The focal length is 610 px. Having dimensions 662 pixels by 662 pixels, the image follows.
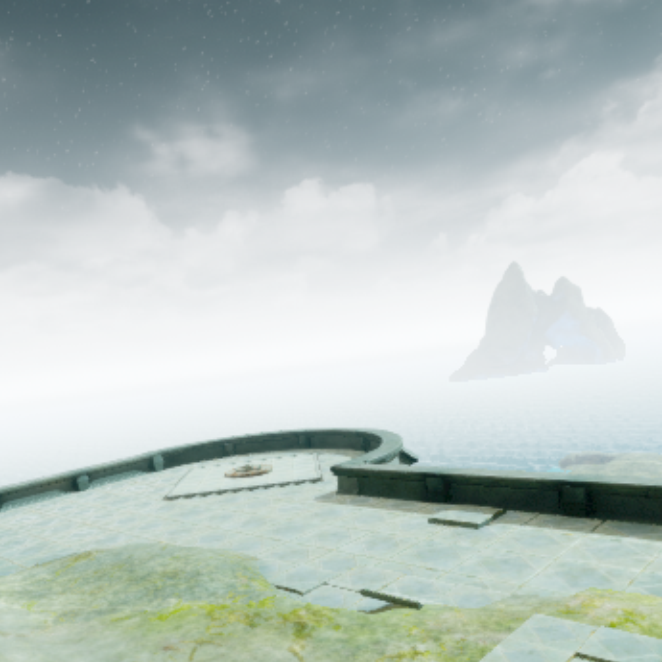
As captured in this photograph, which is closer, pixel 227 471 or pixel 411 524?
pixel 411 524

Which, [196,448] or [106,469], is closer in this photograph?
[106,469]

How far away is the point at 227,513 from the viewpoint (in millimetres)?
17918

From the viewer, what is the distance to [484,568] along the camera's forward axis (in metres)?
11.5

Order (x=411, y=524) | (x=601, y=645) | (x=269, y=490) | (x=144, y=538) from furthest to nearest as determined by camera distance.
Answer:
(x=269, y=490), (x=144, y=538), (x=411, y=524), (x=601, y=645)

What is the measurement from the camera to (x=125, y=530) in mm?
17130

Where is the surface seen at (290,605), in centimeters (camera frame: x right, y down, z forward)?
(-67, 455, 939)

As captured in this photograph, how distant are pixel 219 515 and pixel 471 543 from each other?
26.5 ft

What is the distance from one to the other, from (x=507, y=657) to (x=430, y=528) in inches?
306

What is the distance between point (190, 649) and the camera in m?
8.02

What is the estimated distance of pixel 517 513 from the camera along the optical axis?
14.9m

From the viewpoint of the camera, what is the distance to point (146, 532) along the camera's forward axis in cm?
1667

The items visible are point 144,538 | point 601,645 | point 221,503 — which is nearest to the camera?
point 601,645

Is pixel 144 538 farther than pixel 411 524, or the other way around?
pixel 144 538

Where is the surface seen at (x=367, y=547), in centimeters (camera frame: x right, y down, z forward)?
(80, 506, 1341)

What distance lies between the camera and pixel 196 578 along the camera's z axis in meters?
11.0

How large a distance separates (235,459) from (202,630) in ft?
64.3

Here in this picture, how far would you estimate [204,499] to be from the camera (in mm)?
20105

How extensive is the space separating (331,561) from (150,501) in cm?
1030

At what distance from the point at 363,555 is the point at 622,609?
5917mm

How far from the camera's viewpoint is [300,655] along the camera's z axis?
7601mm

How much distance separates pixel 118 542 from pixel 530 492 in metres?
11.0

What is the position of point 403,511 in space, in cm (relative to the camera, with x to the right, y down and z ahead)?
(191, 503, 1611)
